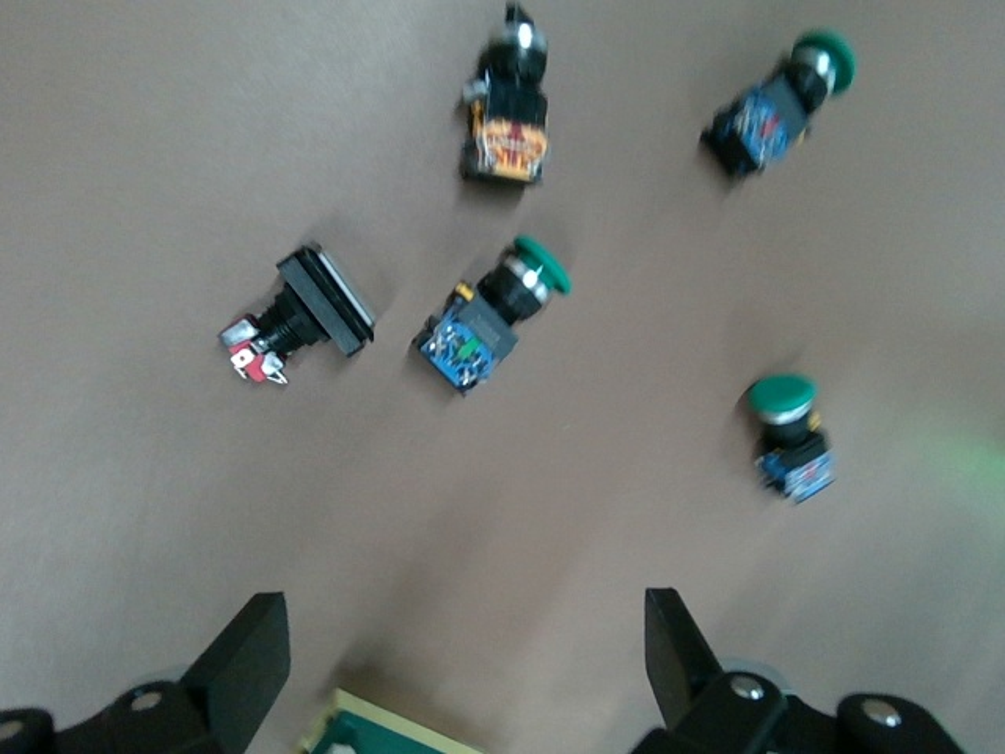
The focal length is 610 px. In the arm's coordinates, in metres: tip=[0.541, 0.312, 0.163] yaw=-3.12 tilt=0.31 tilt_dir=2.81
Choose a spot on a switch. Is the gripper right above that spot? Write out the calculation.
Switch: pixel (379, 729)
Where the gripper would land: (391, 429)
Offset right in the image ≈ -0.018 m
Offset up in the image ≈ -0.165 m
Image right, in the arm's axes = (cos(yaw), sin(yaw)) = (cos(-3.12), sin(-3.12)) = (-1.000, -0.022)
Image up, in the arm's axes = (-sin(yaw), cos(yaw)) = (0.022, -1.000)
Move = offset right × image right + offset up × image up = -0.018 × (-1.000, -0.022) + (-0.165) × (0.022, -1.000) = (0.014, 0.165) m
Target = tip + move = (0.541, 0.312) + (0.014, 0.165) = (0.555, 0.477) m
Distance to move = √(0.014² + 0.165²) = 0.166 m
Lined up (within 0.02 m)? 0.166 ≥ 0.02, so no
